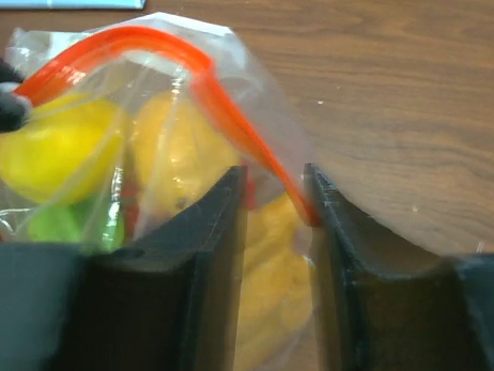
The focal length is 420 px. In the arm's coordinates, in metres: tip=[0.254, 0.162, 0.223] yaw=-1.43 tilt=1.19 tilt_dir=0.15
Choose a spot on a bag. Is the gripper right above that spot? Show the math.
Bag: at (94, 187)
Spot straight below the gripper: (282, 222)
Error right in the picture ≈ -0.096 m
Error up in the picture ≈ 0.007 m
Picture right, in the arm's axes = (cos(yaw), sin(yaw)) = (cos(-1.43), sin(-1.43)) = (0.140, -0.990)
Picture up, in the arm's axes = (-sin(yaw), cos(yaw)) = (0.990, 0.140)
Move = error right × picture right + error up × picture up = -0.096 × (0.140, -0.990) + 0.007 × (0.990, 0.140) = (-0.007, 0.096) m
Target = tip + move = (0.254, 0.162) + (-0.007, 0.096) = (0.247, 0.258) m
Length of the move = √((-0.007)² + 0.096²) = 0.096 m
Lined up (within 0.02 m)? 0.096 ≥ 0.02, so no
